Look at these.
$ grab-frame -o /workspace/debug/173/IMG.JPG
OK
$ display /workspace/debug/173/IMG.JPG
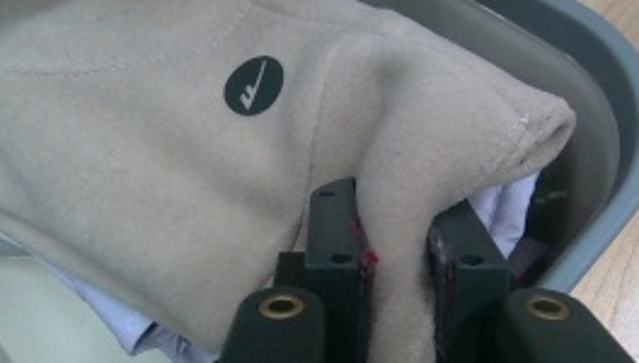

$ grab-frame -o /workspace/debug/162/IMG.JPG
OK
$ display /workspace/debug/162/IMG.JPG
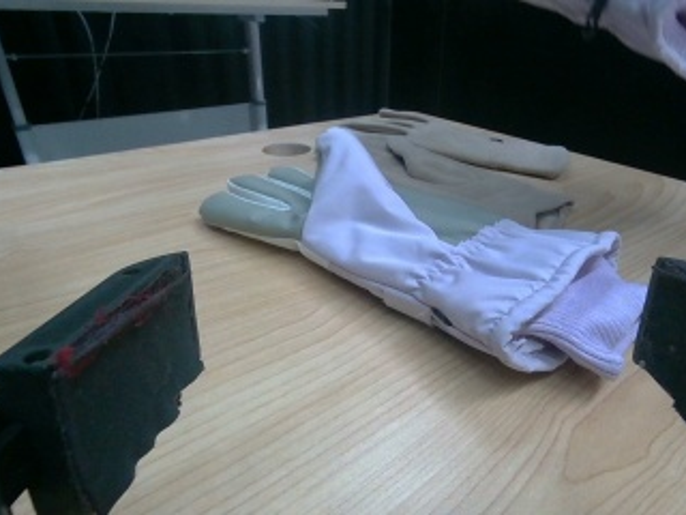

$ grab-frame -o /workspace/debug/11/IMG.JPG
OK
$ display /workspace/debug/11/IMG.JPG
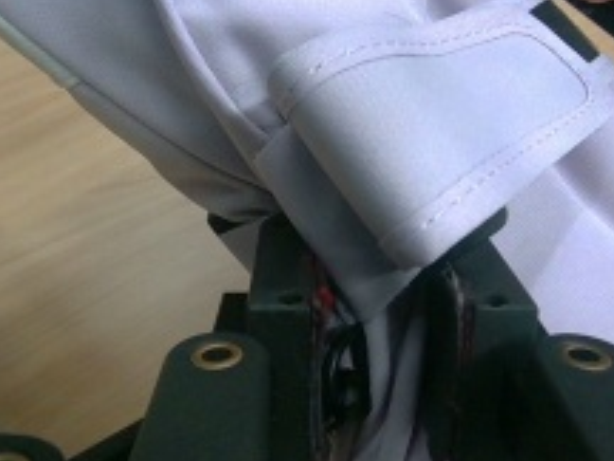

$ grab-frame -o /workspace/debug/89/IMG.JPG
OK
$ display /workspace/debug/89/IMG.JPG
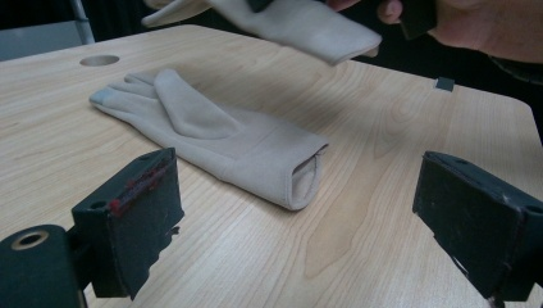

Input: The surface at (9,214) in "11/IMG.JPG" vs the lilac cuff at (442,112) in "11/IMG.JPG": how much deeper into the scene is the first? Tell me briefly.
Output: by 17.5 cm
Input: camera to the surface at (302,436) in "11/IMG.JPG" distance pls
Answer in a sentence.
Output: The depth is 8.0 cm.
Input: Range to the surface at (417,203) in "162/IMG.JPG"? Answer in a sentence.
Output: The depth is 32.2 cm.
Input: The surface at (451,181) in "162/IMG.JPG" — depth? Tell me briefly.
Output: About 37.2 cm.
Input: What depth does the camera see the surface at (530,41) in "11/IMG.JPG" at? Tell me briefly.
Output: Close to 11.0 cm.
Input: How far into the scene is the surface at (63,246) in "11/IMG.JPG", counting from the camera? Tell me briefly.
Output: 26.3 cm from the camera.
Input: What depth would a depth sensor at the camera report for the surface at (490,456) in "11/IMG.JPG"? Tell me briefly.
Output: Somewhere near 8.2 cm.
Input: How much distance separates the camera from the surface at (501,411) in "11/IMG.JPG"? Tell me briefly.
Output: 8.0 cm, roughly.
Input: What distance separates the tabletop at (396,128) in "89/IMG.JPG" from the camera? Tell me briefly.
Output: Approximately 27.5 cm.
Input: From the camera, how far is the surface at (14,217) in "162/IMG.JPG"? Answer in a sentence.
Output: The camera is 33.0 cm from the surface at (14,217) in "162/IMG.JPG".
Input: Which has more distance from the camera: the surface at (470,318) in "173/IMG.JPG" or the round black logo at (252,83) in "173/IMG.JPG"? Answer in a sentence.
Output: The round black logo at (252,83) in "173/IMG.JPG" is further.
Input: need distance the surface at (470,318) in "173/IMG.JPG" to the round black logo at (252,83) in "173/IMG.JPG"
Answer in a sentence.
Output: That's roughly 9.3 cm.
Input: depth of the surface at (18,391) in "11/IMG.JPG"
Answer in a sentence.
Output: It's about 22.5 cm away.
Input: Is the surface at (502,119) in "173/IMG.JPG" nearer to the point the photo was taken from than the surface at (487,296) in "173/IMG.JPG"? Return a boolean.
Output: false
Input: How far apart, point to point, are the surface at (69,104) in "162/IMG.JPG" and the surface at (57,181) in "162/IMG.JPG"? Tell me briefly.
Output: Estimated: 140.3 cm.
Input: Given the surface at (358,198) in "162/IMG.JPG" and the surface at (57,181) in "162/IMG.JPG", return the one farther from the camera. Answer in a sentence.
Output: The surface at (57,181) in "162/IMG.JPG" is further away.
